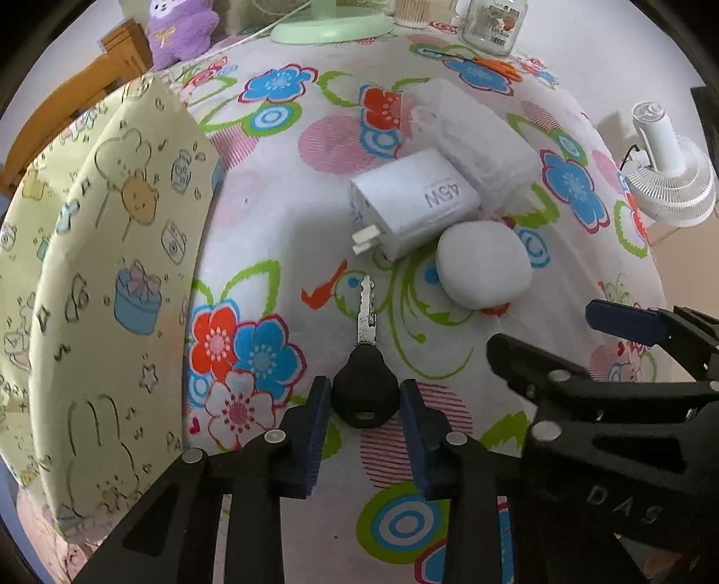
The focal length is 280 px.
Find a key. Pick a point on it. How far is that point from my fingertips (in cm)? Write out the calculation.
Where the fingertips would meet: at (361, 385), depth ~ 13.1 cm
Key: at (365, 390), depth ~ 12.1 cm
Forward = object depth - fingertip depth = 12.1 - 13.1 = -1.0 cm
Right of the fingertips ~ 0.2 cm
Down from the fingertips ~ 0.0 cm
Distance = sqrt(forward**2 + right**2 + down**2) = sqrt((-1.0)**2 + 0.2**2 + 0.0**2) = 1.0 cm
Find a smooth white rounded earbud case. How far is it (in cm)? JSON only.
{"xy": [483, 262], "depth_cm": 12.6}
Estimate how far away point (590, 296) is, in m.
0.142
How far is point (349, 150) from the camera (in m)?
0.161
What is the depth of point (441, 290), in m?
0.140
